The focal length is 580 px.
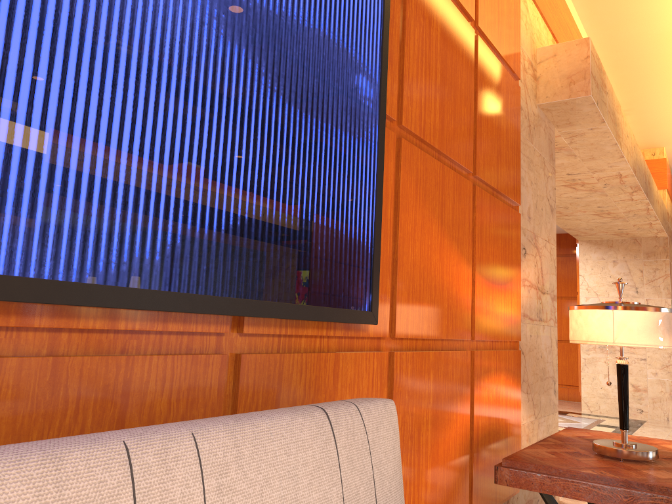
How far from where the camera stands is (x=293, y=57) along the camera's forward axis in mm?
1575

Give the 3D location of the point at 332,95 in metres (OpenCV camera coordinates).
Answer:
(-0.01, -0.40, 1.73)

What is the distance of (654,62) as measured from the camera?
6.44m

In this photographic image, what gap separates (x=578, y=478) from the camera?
89.8 inches

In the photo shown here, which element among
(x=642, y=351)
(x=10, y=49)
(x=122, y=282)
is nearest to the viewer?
(x=10, y=49)

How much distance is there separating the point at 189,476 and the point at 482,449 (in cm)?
215

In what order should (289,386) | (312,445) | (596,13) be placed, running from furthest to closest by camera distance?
(596,13) → (289,386) → (312,445)

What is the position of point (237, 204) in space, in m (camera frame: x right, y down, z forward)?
(-0.23, -0.06, 1.36)

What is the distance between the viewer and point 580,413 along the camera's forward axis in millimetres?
8895

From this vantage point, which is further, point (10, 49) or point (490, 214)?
point (490, 214)

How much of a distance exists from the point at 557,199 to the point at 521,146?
348 cm

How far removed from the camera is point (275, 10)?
4.98 feet

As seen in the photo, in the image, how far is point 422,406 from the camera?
224 centimetres

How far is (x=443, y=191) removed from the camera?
2.52 meters

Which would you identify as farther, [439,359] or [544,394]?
[544,394]

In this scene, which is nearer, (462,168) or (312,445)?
(312,445)

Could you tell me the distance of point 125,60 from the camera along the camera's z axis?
1121 millimetres

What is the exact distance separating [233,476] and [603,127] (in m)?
4.31

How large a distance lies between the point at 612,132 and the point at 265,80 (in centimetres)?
398

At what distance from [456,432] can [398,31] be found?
5.52 feet

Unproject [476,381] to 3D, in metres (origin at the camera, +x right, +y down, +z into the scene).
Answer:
(0.66, 0.72, 2.73)

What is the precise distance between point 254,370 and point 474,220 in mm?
1683

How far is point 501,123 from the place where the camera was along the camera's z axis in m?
3.24
